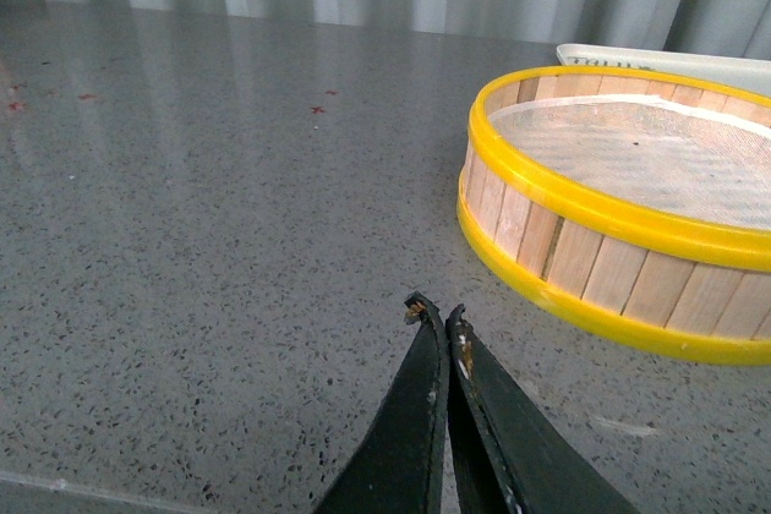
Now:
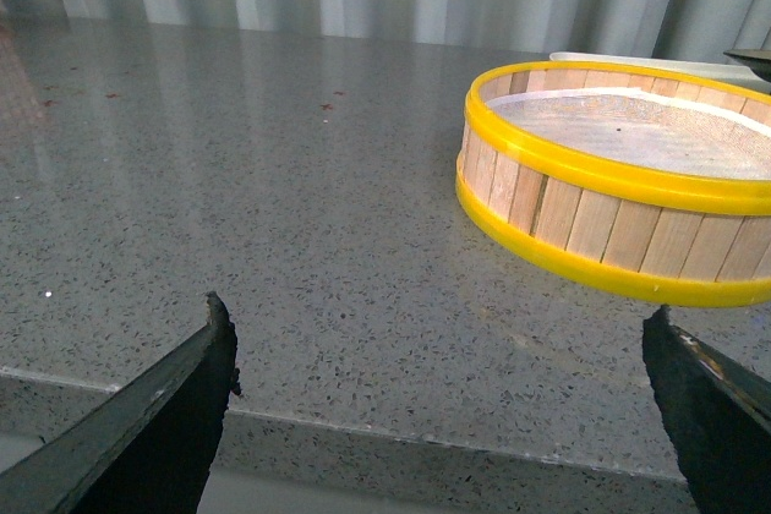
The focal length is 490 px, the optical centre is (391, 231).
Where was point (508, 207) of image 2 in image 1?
[517, 245]
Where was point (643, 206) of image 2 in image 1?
[674, 259]
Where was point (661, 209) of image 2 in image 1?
[695, 264]
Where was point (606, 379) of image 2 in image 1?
[630, 466]
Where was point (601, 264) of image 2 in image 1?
[622, 317]
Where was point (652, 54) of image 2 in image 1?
[666, 42]
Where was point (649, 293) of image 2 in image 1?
[675, 350]
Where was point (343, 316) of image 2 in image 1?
[330, 382]
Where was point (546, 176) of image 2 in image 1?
[561, 218]
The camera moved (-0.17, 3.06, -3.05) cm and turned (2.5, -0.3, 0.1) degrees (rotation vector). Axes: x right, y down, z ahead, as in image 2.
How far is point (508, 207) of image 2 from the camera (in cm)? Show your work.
Same point in image 1: (517, 245)
Lens distortion: small
With the camera's turn undone = (517, 245) rotated by (-2.5, 0.3, -0.1) degrees = (520, 266)
Shift in y = 266 − 207 = 59 px
Pixels from centre = 266 − 231 = 35 px
Depth = (focal length × move down − pixels from centre × move ahead) ÷ shift = (490 × 3.06 − 35 × (-3.05)) ÷ 59 = (1499.4 − (-106.75)) ÷ 59 = 1606.15 ÷ 59 = 27.2 cm
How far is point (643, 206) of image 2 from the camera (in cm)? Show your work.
Same point in image 1: (674, 259)
Lens distortion: small
With the camera's turn undone = (674, 259) rotated by (-2.5, 0.3, -0.1) degrees = (678, 280)
Shift in y = 280 − 206 = 74 px
Pixels from centre = 280 − 231 = 49 px
Depth = (focal length × move down − pixels from centre × move ahead) ÷ shift = (490 × 3.06 − 49 × (-3.05)) ÷ 74 = (1499.4 − (-149.45)) ÷ 74 = 1648.85 ÷ 74 = 22.3 cm
